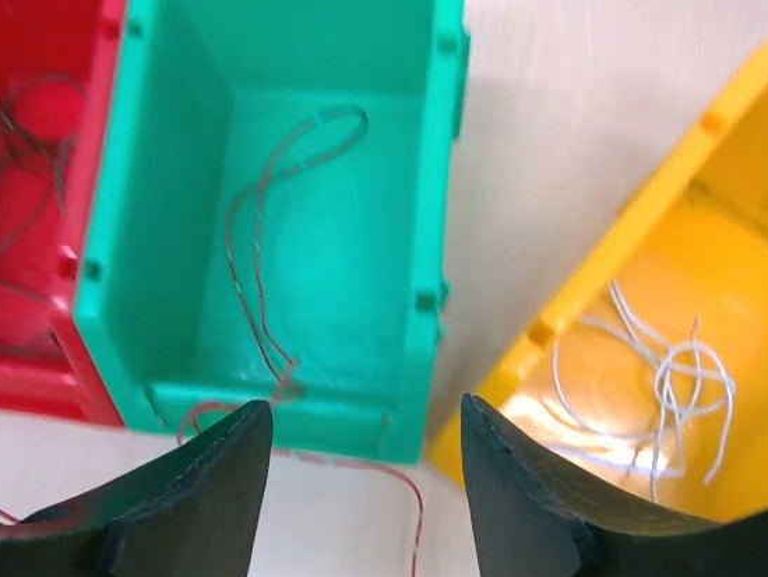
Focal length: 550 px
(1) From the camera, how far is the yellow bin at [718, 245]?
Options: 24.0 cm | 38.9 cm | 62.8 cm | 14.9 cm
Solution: 24.0 cm
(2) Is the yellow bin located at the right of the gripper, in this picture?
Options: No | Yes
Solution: Yes
